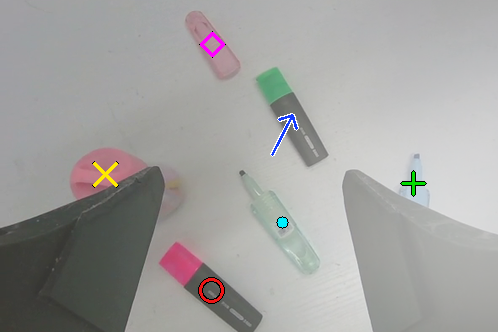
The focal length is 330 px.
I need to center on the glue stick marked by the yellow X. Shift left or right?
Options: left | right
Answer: left
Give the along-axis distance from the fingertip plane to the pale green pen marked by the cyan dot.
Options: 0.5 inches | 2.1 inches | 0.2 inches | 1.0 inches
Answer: 2.1 inches
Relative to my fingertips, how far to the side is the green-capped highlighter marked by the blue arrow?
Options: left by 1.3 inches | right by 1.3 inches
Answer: right by 1.3 inches
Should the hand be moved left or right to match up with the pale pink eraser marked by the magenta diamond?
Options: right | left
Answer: left
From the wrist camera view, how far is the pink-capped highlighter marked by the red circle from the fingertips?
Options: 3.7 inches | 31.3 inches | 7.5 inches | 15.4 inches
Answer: 7.5 inches
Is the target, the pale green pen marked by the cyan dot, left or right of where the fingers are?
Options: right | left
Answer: right
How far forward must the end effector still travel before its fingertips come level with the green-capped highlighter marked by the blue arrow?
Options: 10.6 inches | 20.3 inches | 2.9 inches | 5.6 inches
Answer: 5.6 inches
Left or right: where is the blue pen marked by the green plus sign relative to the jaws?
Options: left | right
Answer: right
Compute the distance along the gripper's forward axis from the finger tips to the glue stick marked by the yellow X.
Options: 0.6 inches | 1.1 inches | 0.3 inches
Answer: 1.1 inches
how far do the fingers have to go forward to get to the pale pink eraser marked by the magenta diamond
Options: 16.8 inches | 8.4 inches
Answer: 8.4 inches
